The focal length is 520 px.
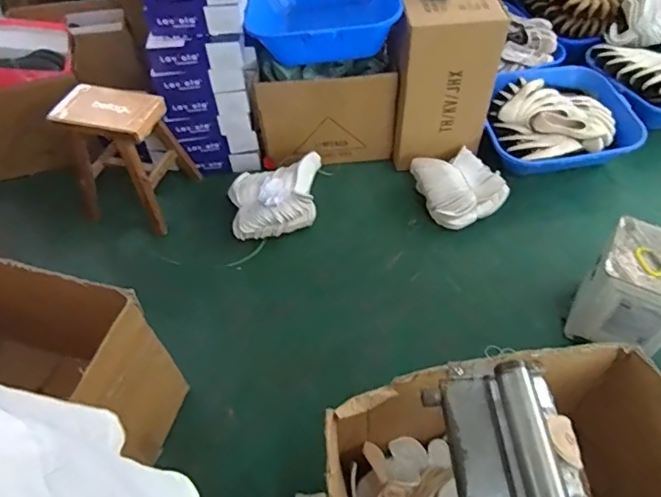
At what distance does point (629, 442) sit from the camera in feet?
3.715

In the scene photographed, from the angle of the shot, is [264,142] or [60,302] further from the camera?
[264,142]

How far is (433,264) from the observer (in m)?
1.785

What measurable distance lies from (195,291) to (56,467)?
5.443ft

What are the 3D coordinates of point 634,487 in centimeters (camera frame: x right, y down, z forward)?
(64.5, 50.6, 110.7)

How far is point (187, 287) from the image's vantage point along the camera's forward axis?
1.847m

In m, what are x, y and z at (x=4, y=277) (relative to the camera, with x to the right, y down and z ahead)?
(-0.784, 0.068, 1.272)

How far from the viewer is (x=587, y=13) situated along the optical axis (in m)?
2.277

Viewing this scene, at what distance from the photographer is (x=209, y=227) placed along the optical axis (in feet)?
6.218

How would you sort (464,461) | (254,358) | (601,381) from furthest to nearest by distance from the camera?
(254,358)
(601,381)
(464,461)

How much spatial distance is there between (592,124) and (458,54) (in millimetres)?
622

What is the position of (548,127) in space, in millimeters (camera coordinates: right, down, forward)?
(818, -456, 1909)

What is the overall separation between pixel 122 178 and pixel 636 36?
7.480 ft

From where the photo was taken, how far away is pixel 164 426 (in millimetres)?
1425

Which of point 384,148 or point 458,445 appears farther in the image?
point 384,148

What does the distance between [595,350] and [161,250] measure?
1451 millimetres

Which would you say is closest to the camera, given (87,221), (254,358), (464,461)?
(464,461)

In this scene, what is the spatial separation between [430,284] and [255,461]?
77.7 centimetres

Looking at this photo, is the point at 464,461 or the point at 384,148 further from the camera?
the point at 384,148

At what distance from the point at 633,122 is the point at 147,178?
1919mm

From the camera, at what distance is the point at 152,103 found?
1.708 metres

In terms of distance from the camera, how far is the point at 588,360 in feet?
3.437

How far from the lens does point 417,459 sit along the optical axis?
1.258 meters
